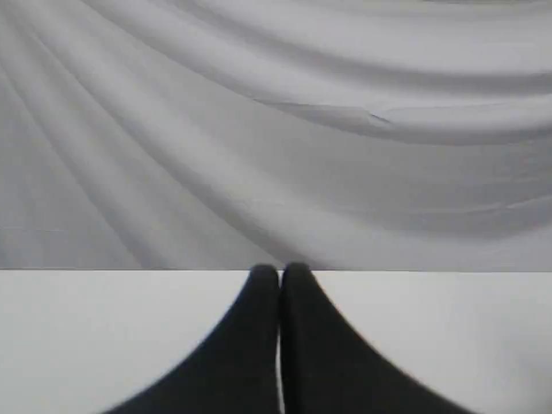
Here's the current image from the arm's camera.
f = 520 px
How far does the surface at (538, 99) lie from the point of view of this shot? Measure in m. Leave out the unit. 1.154
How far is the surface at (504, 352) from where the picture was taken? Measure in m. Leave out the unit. 0.544
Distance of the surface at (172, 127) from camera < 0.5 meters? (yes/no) no
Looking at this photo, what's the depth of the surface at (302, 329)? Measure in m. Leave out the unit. 0.087
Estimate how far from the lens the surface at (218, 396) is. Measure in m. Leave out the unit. 0.066
